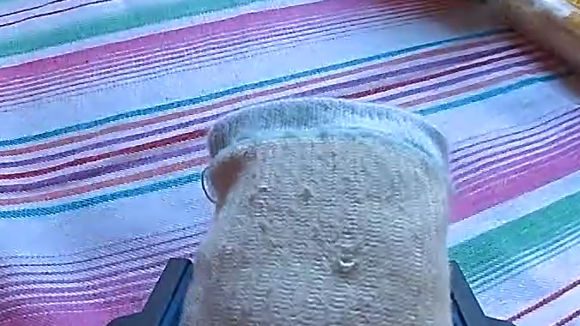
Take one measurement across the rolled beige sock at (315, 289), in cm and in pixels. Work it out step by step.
True size ~ 4.9 cm
Opposite edges: (190, 279), (452, 301)
Size in the image = sqrt((452 - 190)**2 + (301 - 279)**2) = 263 px
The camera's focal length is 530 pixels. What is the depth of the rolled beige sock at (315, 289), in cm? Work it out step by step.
Depth = focal length * true size / size in the image = 530 * 4.9 / 263 = 9.9 cm
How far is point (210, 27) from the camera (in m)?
0.197
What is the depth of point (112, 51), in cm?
18.6
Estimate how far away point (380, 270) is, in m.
0.090
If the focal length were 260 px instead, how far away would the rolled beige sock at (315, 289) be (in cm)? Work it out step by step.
Depth = focal length * true size / size in the image = 260 * 4.9 / 263 = 4.8 cm
